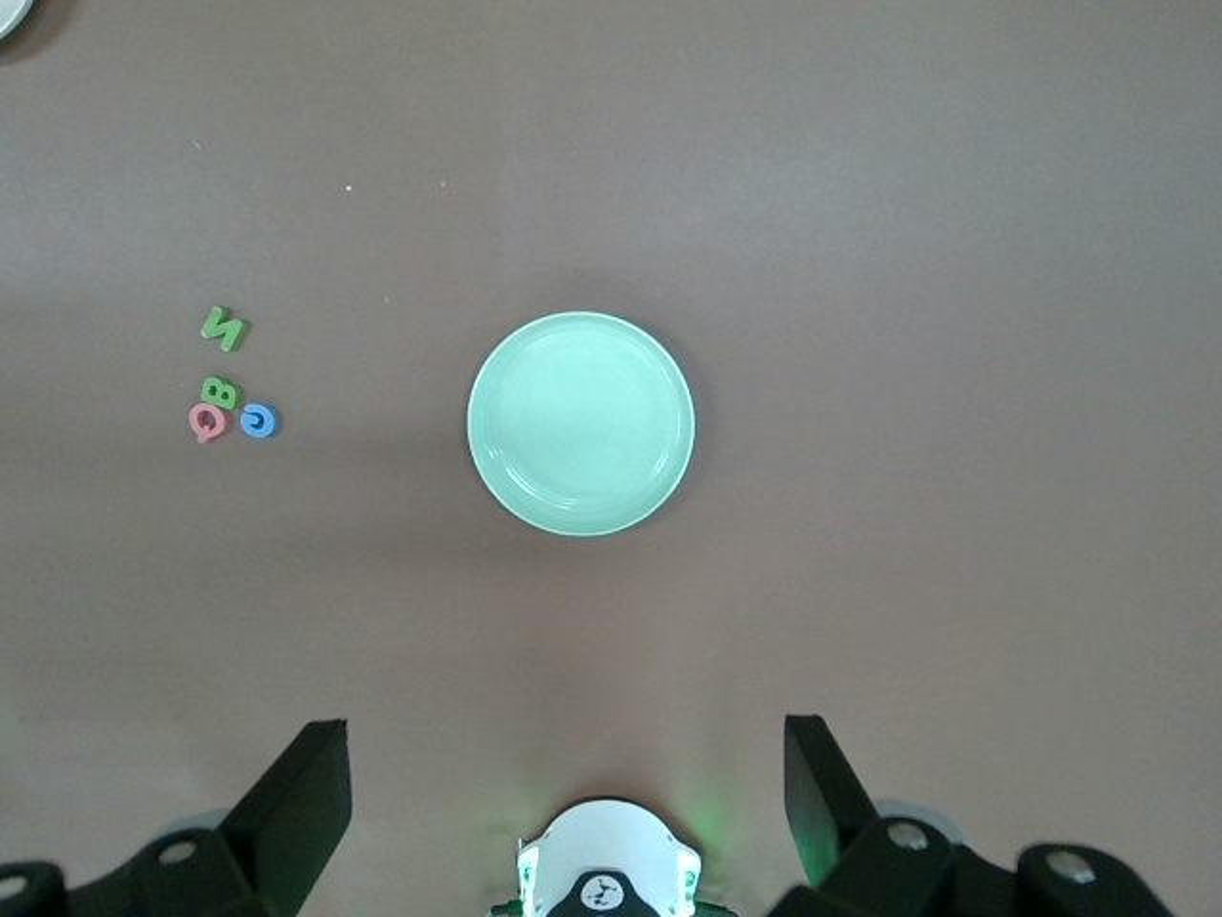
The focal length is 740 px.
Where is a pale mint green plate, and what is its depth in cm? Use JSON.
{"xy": [579, 411], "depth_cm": 66.2}
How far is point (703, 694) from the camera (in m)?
0.721
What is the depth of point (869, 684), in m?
0.713
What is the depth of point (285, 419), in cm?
67.7
